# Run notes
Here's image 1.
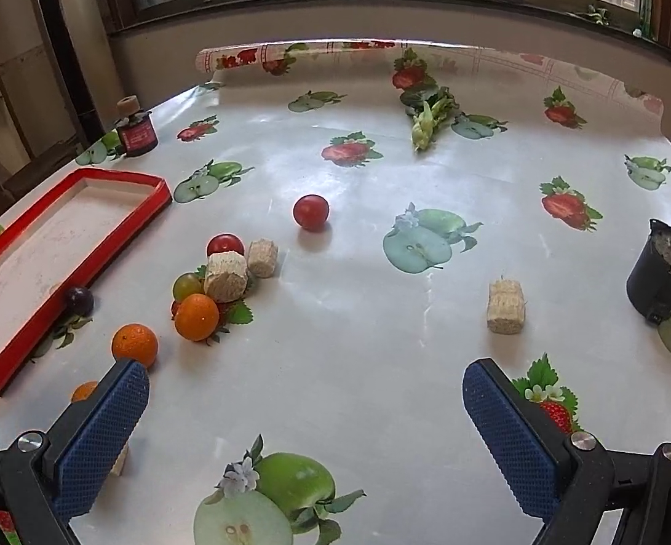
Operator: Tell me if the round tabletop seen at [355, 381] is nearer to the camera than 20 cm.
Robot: No
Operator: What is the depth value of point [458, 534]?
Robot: Estimated at 16.8 cm.
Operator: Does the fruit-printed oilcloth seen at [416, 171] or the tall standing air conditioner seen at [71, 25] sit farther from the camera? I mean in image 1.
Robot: The tall standing air conditioner lies farther out.
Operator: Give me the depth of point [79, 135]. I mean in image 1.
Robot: That's 170.7 cm.
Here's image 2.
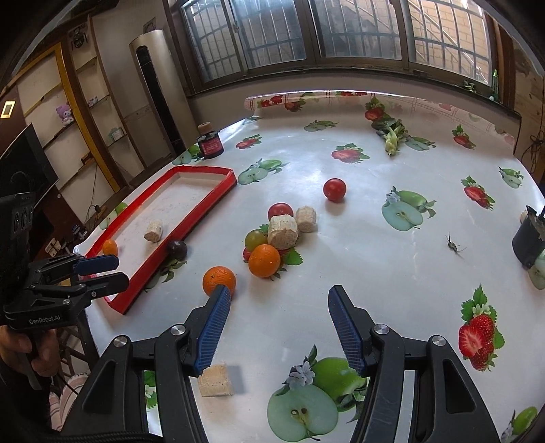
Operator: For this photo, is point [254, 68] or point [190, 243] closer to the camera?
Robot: Pretty sure it's point [190, 243].
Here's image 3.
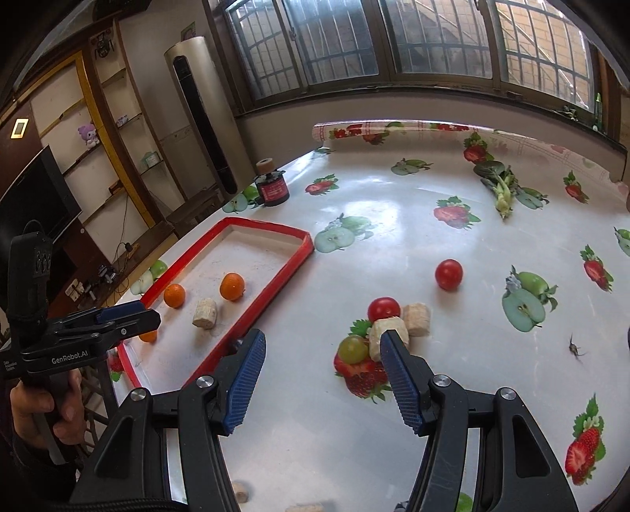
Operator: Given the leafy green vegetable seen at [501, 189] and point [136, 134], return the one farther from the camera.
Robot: Point [136, 134] is the farther one.
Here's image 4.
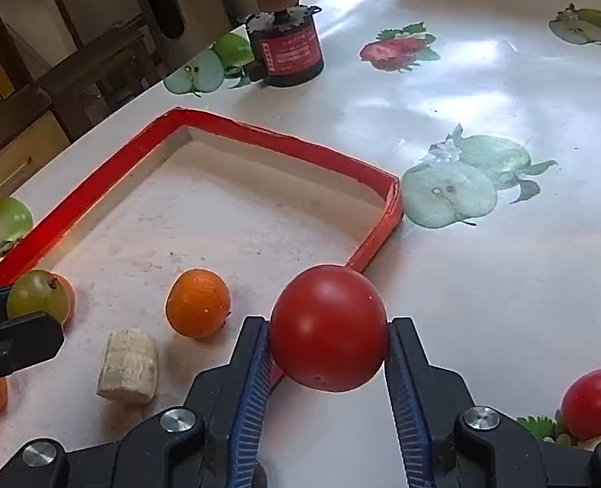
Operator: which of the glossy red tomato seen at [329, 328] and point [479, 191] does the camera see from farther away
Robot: Point [479, 191] sits farther back.
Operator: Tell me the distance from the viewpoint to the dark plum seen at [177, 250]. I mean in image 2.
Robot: 25.9 cm or so.
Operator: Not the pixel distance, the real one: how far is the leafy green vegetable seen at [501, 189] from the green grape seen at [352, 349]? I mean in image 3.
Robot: Best guess: 35.9 cm.
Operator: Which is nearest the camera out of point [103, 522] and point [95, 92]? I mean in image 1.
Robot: Closer: point [103, 522]
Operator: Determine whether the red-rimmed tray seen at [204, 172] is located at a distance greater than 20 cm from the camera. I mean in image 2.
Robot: Yes
